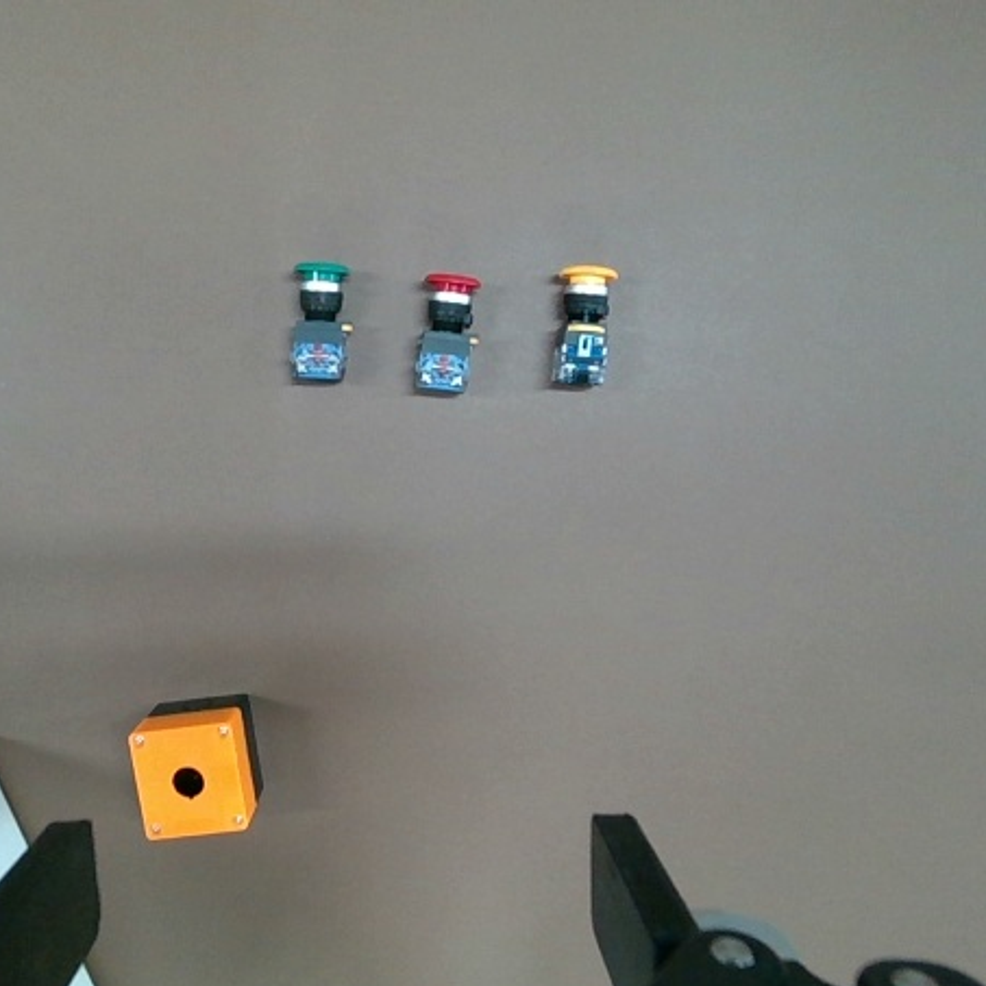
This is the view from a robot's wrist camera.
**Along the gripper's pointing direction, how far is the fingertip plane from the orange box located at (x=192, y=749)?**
39.8 cm

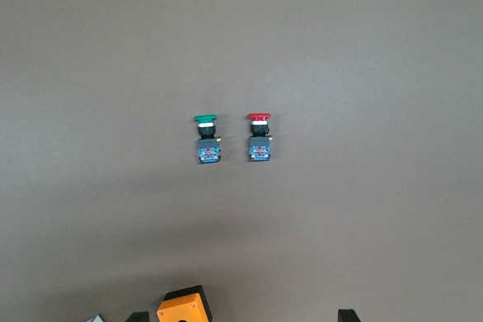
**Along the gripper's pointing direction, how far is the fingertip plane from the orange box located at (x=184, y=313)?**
37.5 cm

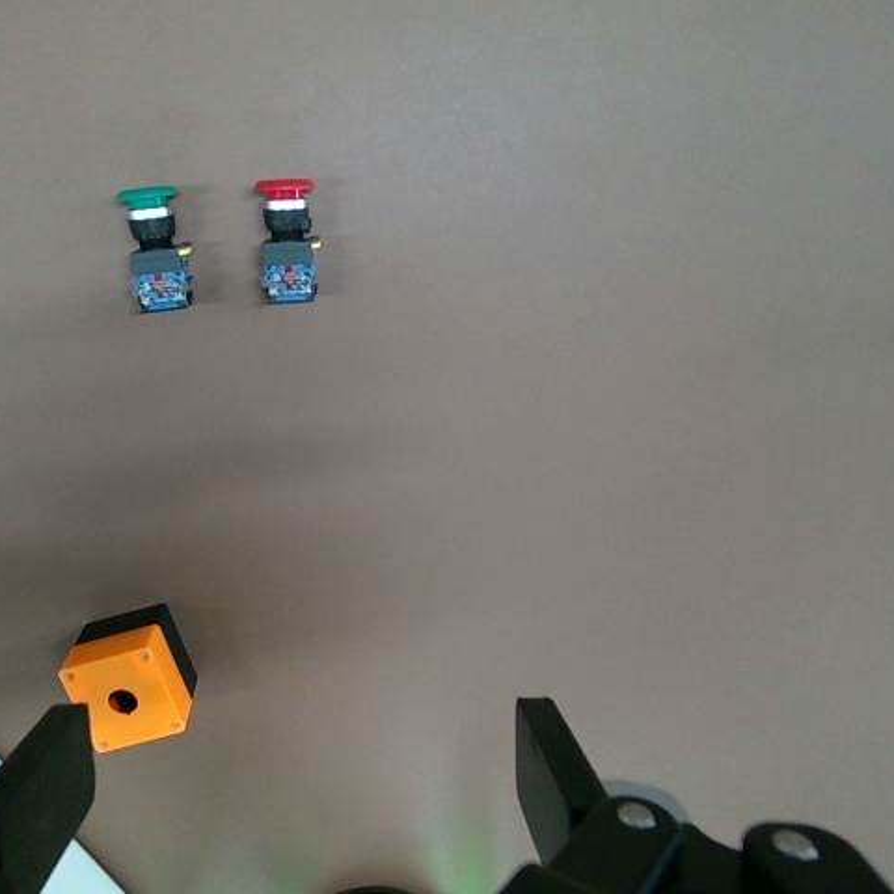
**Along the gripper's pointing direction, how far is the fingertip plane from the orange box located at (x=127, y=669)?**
35.0 cm

